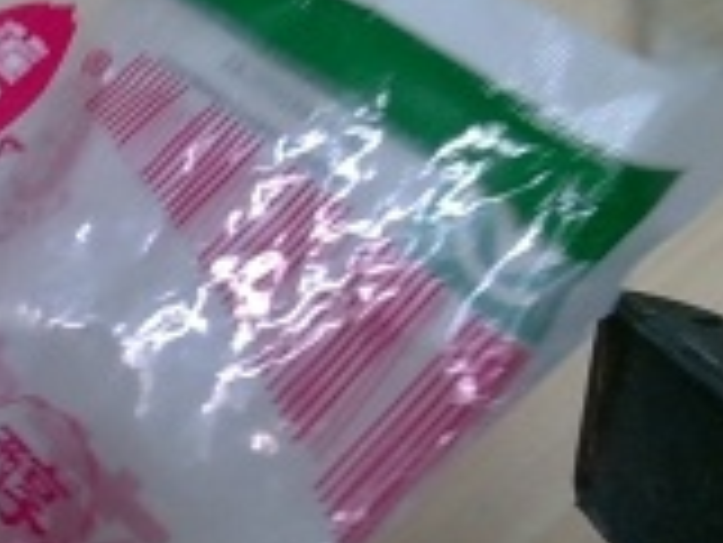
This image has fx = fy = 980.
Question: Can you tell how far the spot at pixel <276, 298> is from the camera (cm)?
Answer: It's roughly 10.4 cm from the lens.

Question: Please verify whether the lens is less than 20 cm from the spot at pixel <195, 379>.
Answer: Yes

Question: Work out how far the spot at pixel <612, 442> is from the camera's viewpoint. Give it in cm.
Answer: The spot at pixel <612, 442> sits about 10.0 cm away.

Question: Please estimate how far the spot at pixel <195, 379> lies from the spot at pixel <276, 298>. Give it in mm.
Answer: Looks like 12 mm.

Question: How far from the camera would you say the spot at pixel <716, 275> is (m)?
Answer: Maybe 0.167 m.

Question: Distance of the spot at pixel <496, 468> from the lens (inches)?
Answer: Maybe 5.8 in.

